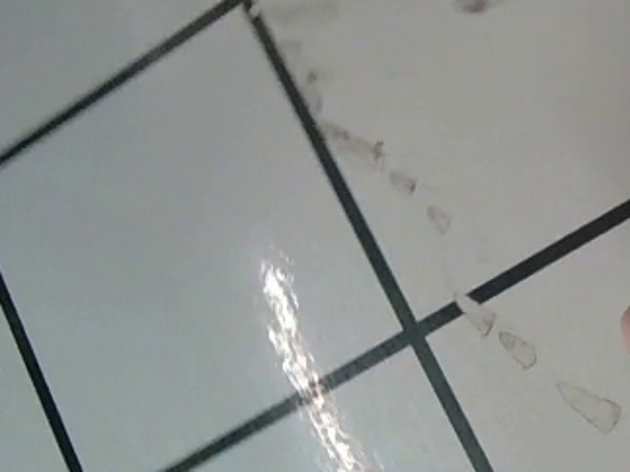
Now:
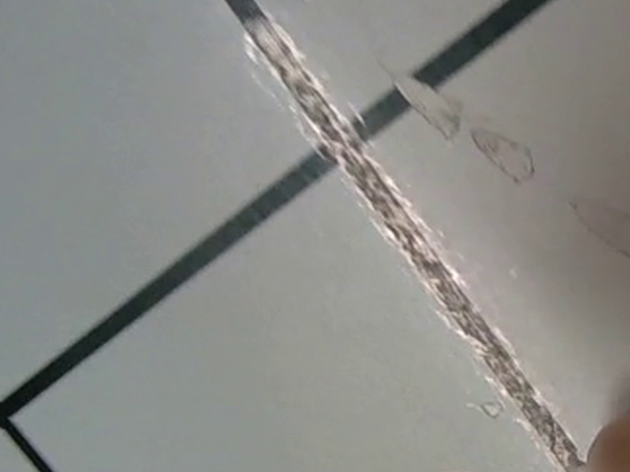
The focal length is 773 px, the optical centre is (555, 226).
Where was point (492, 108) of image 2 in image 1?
[513, 320]
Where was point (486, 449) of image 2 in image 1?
out of view
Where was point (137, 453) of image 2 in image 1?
out of view
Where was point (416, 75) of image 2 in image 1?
[470, 294]
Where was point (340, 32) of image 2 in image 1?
[425, 265]
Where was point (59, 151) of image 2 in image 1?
[213, 320]
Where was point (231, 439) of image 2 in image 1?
out of view
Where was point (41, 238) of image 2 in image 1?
[178, 380]
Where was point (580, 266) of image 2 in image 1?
[557, 427]
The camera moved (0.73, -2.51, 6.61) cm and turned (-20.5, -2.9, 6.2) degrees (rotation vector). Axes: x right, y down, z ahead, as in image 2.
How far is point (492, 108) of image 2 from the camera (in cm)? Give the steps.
Match in image 1: (513, 320)
Lens distortion: small
With the camera's turn undone = (513, 320) rotated by (20.5, 2.9, -6.2) degrees = (547, 42)
Parallax in y = 42 - 108 = -66 px
Pixels from centre = 42 - 226 = -184 px
Depth = (focal length * move down - pixels from centre * move ahead) / parallax = (773 * (-2.51) - (-184) * 6.61) / (-66) = (-1940.23 - (-1216.24)) / (-66) = -723.99 / (-66) = 11.0 cm
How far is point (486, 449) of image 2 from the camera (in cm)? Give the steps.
Match in image 1: out of view, so can't triangulate
Depth by eye: about 12.8 cm
